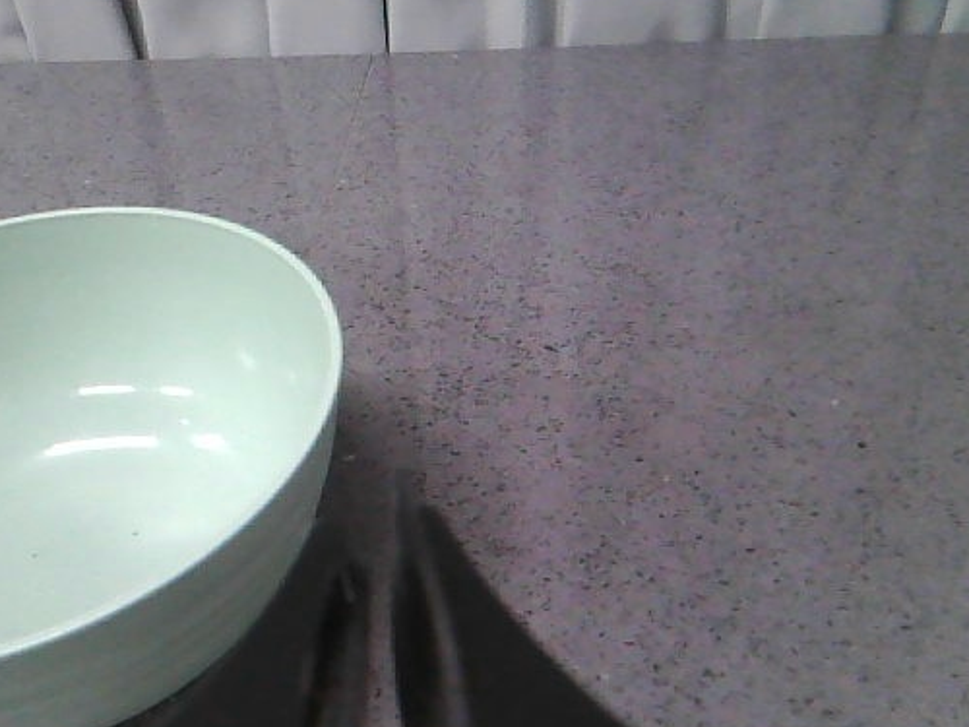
(1) In which direction and by how much should the end effector translate sideways to align with the bowl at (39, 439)?
Solution: 12.9 cm to the left
(2) How much does the wrist need to advance for the fingertips to be even with the bowl?
Solution: about 23.5 cm
